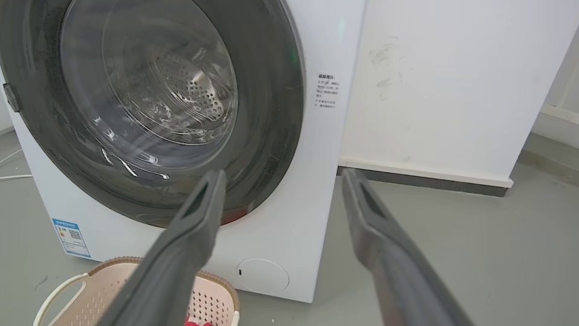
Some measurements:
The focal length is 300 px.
<question>What's the camera's distance to the surface at column 141, row 8?</question>
<answer>43.0 cm from the camera.</answer>
<question>How far away does the surface at column 362, row 70 sit from the point where this was shot?</question>
<answer>Close to 97.3 cm.</answer>
<question>What is the distance between the surface at column 362, row 70 and the surface at column 141, row 8, measured point to point?</question>
<answer>Around 71.0 cm.</answer>
<question>Does the surface at column 152, row 273 fall at a range of less than 5 cm from the camera?</question>
<answer>No</answer>
<question>Which has the larger depth value, the surface at column 130, row 303 or the surface at column 340, row 85?</question>
<answer>That would be the surface at column 340, row 85.</answer>
